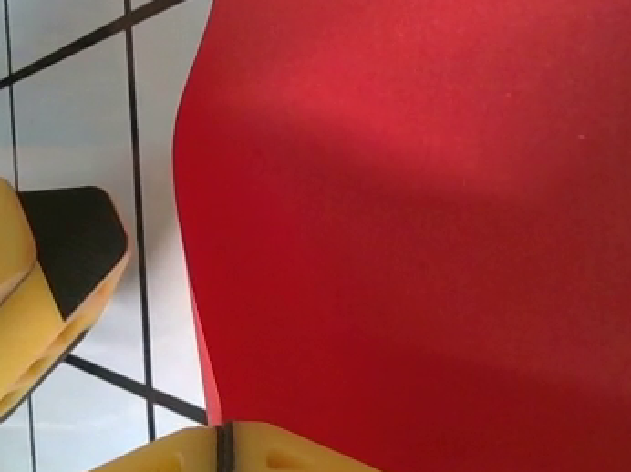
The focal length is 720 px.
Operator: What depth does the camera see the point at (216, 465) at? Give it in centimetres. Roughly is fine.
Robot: 8 cm
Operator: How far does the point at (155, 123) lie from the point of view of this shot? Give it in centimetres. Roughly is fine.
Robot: 18 cm
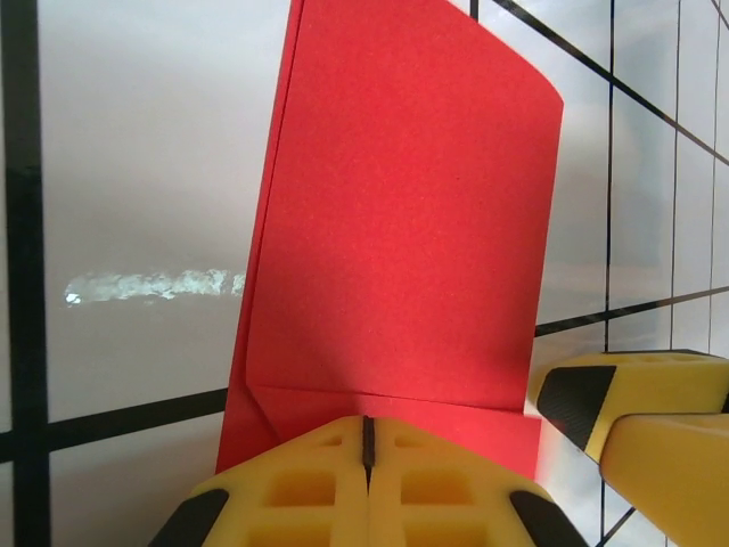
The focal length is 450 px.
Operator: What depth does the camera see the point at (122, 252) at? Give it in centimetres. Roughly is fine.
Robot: 7 cm
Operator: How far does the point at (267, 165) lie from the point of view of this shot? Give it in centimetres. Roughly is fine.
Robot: 8 cm
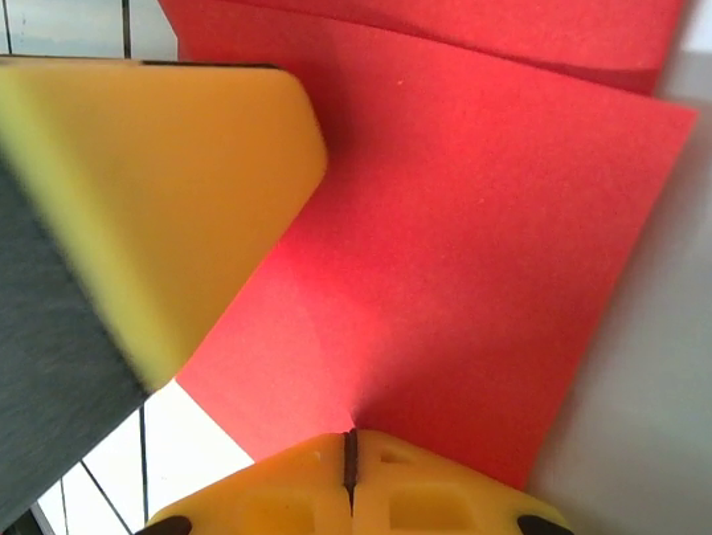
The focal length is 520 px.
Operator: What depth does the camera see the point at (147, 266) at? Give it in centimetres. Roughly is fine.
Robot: 5 cm
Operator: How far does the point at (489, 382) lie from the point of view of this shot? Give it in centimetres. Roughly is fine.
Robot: 8 cm
